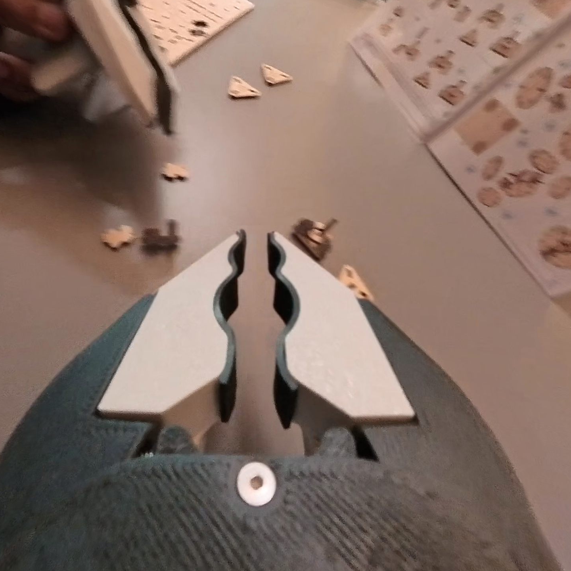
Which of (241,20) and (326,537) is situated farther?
(241,20)

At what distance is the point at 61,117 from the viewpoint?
0.209 meters

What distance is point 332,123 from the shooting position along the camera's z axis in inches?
11.88

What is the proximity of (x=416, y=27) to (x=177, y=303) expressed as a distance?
40.7 cm

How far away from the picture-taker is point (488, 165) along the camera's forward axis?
0.981 feet

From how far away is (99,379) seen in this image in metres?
0.068

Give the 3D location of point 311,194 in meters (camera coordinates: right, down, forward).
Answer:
(0.019, -0.074, 0.255)

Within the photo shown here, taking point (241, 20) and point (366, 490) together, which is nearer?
point (366, 490)

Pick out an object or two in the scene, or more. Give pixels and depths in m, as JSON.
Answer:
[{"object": "small dark wooden assembly", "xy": [313, 238], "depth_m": 0.221}, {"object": "punched wooden sheet", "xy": [181, 2], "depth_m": 0.307}, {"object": "picture instruction sheet", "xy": [516, 87], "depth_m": 0.279}]

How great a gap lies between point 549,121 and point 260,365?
0.300 meters

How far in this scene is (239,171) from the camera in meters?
0.240

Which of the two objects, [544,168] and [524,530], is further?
[544,168]

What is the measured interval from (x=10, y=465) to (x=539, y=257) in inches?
13.90

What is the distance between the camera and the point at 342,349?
3.17 inches

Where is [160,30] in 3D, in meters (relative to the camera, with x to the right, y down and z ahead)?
(-0.120, -0.244, 0.278)

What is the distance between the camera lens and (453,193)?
0.311 metres

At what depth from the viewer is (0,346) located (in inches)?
5.78

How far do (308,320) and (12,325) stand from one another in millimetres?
158
